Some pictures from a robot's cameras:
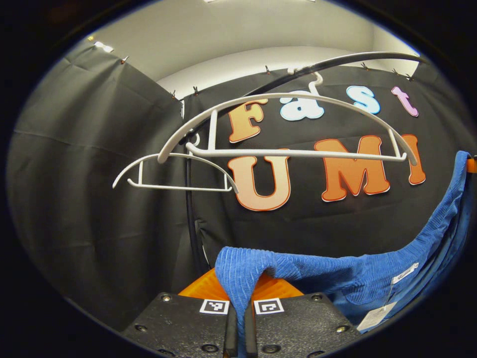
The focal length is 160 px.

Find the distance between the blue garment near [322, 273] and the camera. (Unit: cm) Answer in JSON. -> {"value_cm": 11}
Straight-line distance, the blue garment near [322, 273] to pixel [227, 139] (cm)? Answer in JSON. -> {"value_cm": 82}
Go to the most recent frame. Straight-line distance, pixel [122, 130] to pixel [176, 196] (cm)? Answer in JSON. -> {"value_cm": 52}
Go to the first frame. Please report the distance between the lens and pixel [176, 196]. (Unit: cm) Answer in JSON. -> {"value_cm": 87}
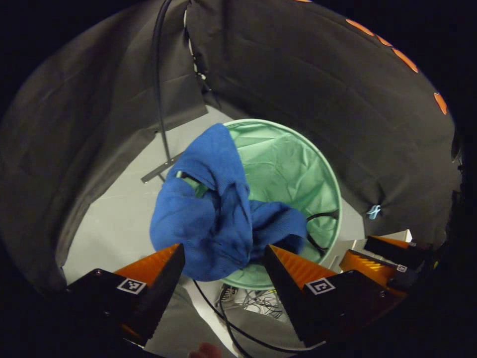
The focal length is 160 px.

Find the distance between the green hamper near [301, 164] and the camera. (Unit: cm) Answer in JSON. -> {"value_cm": 41}
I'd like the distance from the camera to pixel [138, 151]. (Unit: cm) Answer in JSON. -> {"value_cm": 72}
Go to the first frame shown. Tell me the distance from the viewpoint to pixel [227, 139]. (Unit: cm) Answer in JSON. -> {"value_cm": 84}
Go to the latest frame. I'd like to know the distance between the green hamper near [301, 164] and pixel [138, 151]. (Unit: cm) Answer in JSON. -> {"value_cm": 78}
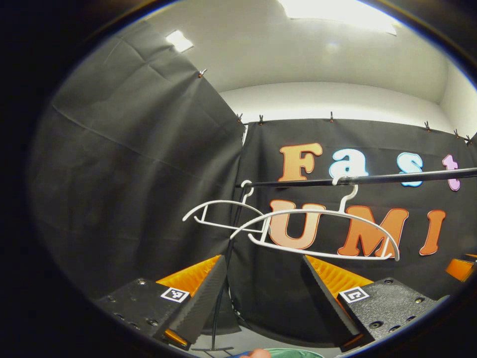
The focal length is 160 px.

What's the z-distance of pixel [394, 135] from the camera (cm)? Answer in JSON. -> {"value_cm": 42}
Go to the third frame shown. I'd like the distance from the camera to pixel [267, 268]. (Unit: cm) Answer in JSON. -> {"value_cm": 53}
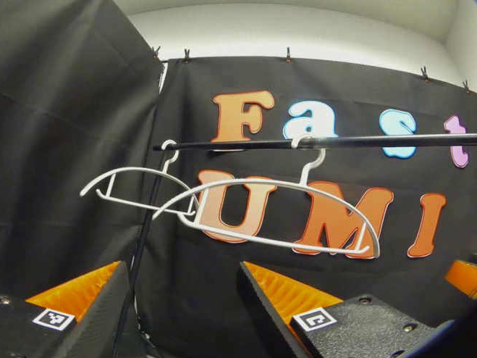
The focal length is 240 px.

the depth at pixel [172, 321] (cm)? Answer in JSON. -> {"value_cm": 58}
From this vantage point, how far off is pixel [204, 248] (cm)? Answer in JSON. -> {"value_cm": 61}
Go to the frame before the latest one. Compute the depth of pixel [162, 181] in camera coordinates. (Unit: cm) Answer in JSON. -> {"value_cm": 42}
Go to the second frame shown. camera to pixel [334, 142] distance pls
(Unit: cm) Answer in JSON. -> {"value_cm": 70}
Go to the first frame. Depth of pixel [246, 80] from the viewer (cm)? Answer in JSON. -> {"value_cm": 88}
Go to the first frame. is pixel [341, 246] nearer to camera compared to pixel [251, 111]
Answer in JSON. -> {"value": true}
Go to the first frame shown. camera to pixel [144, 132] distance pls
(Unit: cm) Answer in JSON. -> {"value_cm": 70}
